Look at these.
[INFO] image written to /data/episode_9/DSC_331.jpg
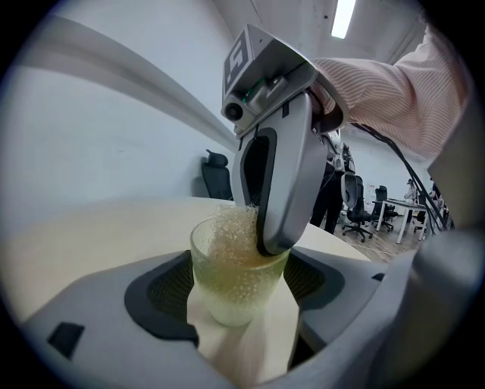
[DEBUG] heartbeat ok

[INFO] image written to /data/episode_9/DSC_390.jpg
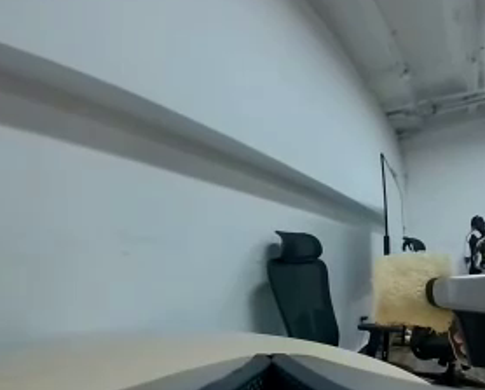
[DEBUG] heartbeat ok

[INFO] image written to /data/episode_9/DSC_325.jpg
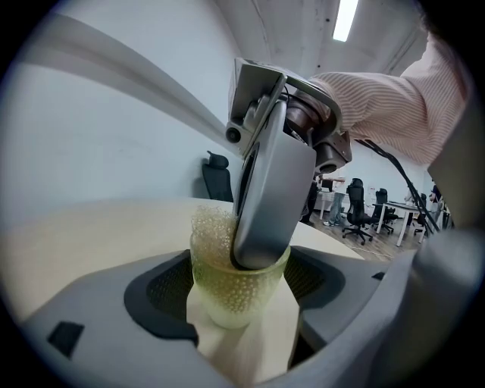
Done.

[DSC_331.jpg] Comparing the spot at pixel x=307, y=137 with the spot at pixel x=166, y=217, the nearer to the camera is the spot at pixel x=307, y=137.
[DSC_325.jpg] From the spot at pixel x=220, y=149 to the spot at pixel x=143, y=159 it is 96.7 cm.
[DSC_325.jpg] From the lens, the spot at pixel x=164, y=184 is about 73.3 cm away.
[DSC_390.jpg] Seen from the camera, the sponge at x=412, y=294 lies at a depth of 17.6 cm.
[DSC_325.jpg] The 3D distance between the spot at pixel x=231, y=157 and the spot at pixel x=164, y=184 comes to 121.0 cm.
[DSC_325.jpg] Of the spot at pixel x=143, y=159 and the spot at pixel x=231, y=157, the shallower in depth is the spot at pixel x=143, y=159.
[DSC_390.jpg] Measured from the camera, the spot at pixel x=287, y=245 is 121.6 cm away.
